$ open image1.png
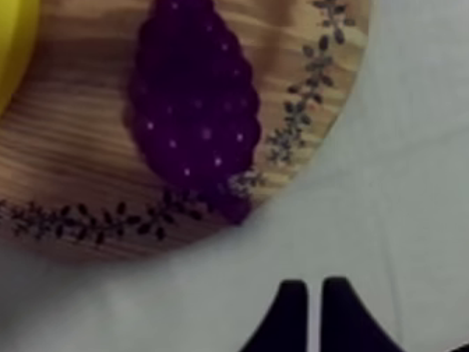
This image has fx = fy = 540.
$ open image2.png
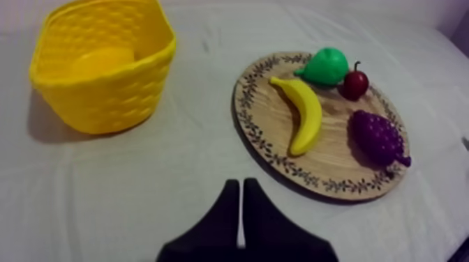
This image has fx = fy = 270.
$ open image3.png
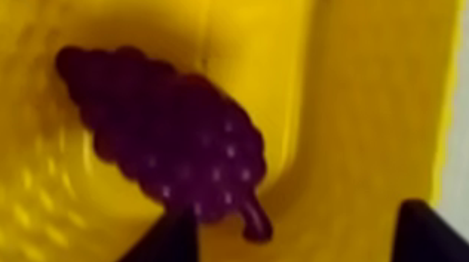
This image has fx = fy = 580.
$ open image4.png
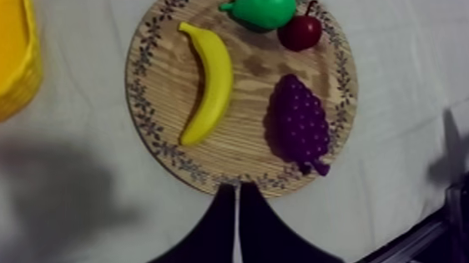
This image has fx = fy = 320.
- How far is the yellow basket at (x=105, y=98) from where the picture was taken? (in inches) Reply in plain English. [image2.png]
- The camera sees the yellow basket at (x=105, y=98) at a depth of 11.0 inches.
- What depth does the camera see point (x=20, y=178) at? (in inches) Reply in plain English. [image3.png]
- Point (x=20, y=178) lies at roughly 9.9 inches from the camera.
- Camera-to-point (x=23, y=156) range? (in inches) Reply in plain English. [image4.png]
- From the look of it, point (x=23, y=156) is 13.8 inches from the camera.
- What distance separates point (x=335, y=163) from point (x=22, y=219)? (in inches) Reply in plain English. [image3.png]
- The direct distance between point (x=335, y=163) and point (x=22, y=219) works out to 6.2 inches.
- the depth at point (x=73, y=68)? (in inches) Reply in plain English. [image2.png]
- From the look of it, point (x=73, y=68) is 16.0 inches from the camera.
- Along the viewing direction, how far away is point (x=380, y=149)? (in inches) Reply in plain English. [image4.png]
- The z-distance from the camera to point (x=380, y=149) is 18.8 inches.
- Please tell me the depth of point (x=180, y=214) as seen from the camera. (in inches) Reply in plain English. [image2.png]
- Looking through the camera, point (x=180, y=214) is about 11.7 inches away.
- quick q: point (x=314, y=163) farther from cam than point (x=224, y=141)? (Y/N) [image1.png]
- Y
